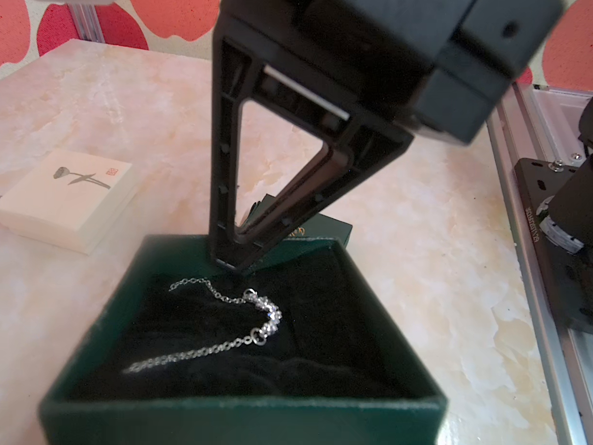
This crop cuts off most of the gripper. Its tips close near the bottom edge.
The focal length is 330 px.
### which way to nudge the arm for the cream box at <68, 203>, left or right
left

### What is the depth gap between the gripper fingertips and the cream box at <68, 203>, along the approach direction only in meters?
0.206 metres

